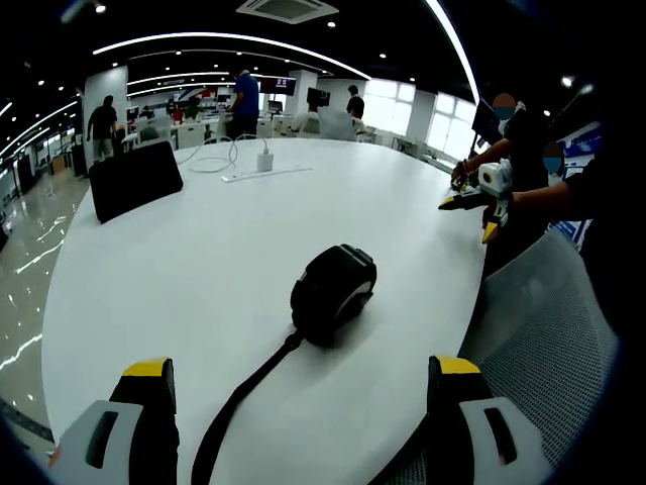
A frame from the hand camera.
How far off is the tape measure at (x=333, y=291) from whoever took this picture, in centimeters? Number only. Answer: 17.1
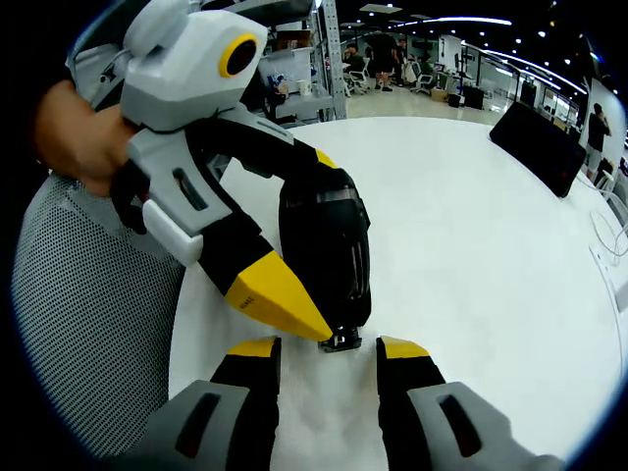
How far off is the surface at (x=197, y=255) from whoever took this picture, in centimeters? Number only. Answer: 6.8
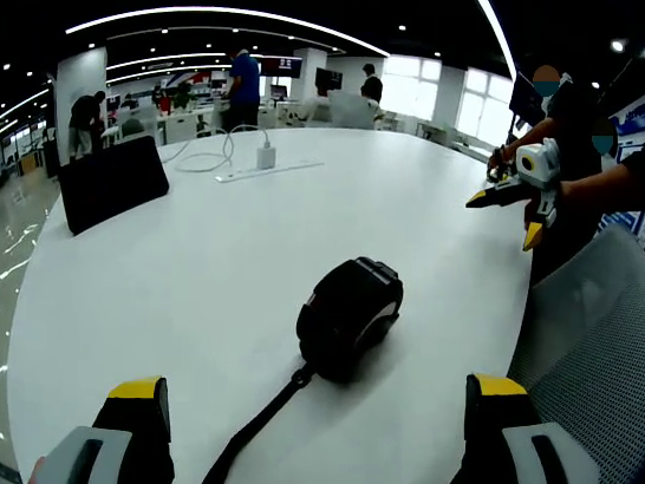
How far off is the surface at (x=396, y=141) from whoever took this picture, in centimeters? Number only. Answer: 134.3
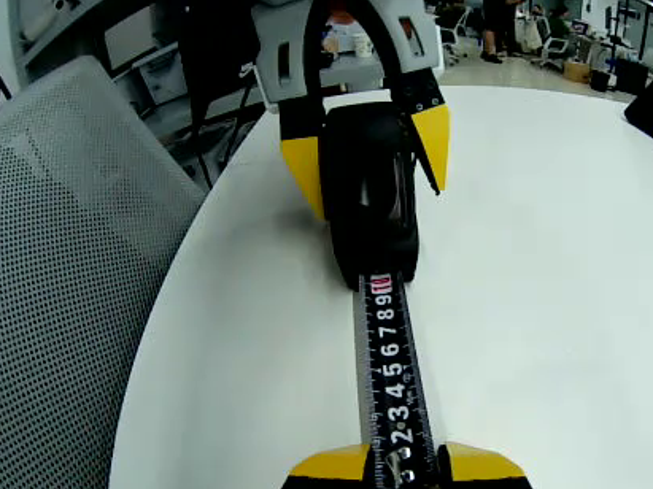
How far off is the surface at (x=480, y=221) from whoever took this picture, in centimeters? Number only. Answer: 21.0
